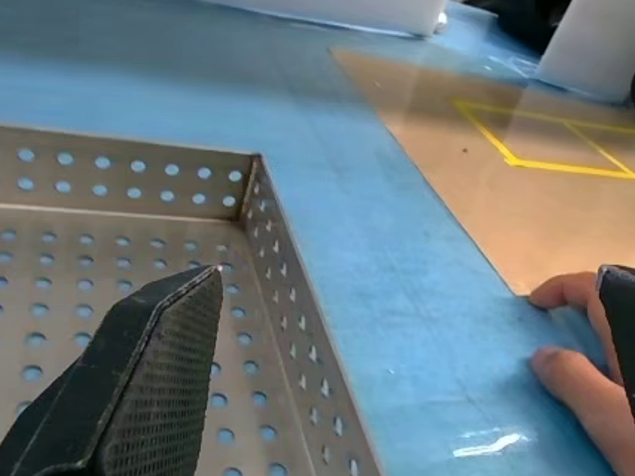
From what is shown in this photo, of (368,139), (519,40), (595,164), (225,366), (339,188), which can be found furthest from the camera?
(519,40)

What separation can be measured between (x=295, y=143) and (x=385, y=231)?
100 millimetres

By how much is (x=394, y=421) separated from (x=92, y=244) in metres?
0.145

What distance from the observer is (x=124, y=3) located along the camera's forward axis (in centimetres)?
51.5

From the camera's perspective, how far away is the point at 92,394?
0.066m

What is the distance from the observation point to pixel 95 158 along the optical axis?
0.258 m

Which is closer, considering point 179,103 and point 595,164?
point 179,103

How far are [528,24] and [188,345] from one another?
34.94 inches

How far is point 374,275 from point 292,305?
0.260ft

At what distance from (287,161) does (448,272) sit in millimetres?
124

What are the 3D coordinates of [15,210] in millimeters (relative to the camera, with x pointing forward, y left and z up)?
(256, 131, 12)

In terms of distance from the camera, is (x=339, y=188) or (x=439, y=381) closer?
(x=439, y=381)

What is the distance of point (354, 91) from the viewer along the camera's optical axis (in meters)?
0.506

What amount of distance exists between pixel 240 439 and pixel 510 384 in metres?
0.127

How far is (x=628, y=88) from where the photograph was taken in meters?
0.759

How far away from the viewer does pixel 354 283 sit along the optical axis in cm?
28.3

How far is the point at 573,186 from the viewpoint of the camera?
47.8cm

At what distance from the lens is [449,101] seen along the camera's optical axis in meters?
0.561

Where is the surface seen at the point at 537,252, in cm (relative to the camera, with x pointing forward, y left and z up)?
(36.6, -14.1, -0.9)

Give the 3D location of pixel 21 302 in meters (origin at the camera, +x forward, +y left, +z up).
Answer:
(0.216, 0.108, -0.023)

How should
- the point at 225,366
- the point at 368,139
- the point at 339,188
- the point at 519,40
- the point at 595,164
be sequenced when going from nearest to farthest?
the point at 225,366
the point at 339,188
the point at 368,139
the point at 595,164
the point at 519,40

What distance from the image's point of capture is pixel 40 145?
0.247m
